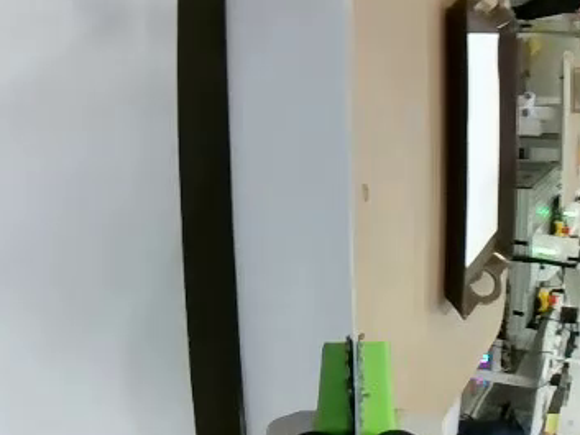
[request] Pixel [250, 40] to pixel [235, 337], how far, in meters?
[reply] 0.148 meters
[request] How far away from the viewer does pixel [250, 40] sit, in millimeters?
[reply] 261 millimeters
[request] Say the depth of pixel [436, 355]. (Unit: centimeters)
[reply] 69.6 centimeters
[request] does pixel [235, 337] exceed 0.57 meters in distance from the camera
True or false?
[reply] False
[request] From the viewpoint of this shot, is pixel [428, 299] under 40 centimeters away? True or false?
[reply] False
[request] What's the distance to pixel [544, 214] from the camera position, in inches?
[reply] 96.8 inches
